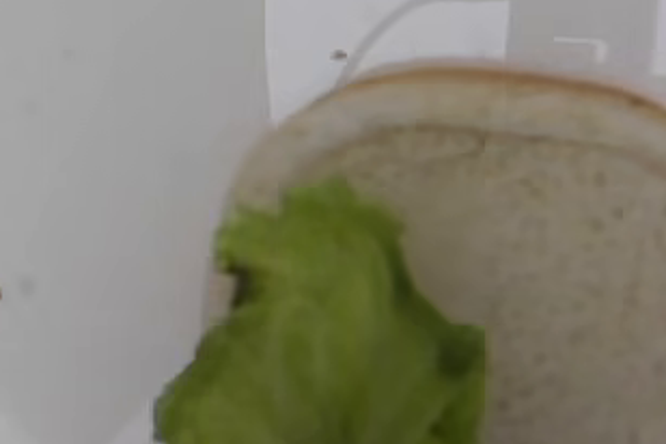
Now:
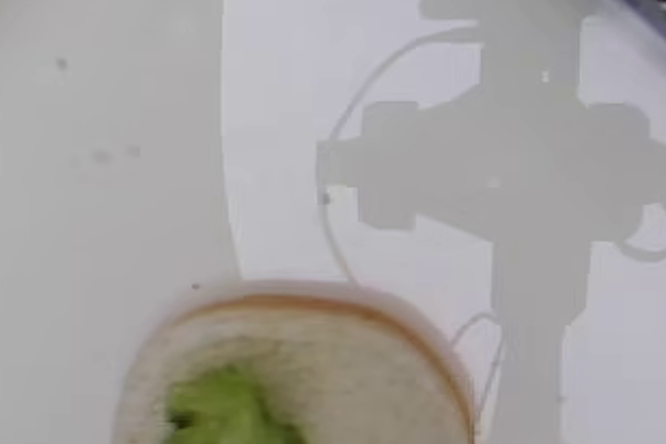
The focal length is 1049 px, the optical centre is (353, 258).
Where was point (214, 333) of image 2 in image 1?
[379, 116]
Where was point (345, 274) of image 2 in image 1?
[595, 35]
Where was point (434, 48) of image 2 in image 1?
out of view
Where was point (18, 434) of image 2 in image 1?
[59, 277]
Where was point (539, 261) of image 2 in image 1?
out of view
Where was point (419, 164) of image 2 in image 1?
out of view
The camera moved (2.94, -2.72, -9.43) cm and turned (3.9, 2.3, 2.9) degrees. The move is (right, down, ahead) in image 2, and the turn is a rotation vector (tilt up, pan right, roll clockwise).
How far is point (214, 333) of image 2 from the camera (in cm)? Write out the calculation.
Match in image 1: (379, 116)
Lens distortion: small
Corrected for the turn = (379, 116) rotated by (-3.9, -2.3, -2.9) degrees = (331, 188)
Parallax in y = 188 - 333 = -145 px
Pixels from centre = 188 - 258 = -70 px
Depth = (focal length * move down - pixels from centre * move ahead) / parallax = (1049 * (-2.72) - (-70) * (-9.43)) / (-145) = (-2853.28 - 660.1) / (-145) = -3513.38 / (-145) = 24.2 cm
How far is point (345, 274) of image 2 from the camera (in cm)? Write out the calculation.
Match in image 1: (595, 35)
Lens distortion: small
Corrected for the turn = (595, 35) rotated by (-3.9, -2.3, -2.9) degrees = (539, 100)
Parallax in x = 539 - 345 = 194 px
Pixels from centre = 539 - 353 = 186 px
Depth = (focal length * move right - pixels from centre * move ahead) / parallax = (1049 * 2.94 - 186 * (-9.43)) / 194 = (3084.06 - (-1753.98)) / 194 = 4838.04 / 194 = 24.9 cm
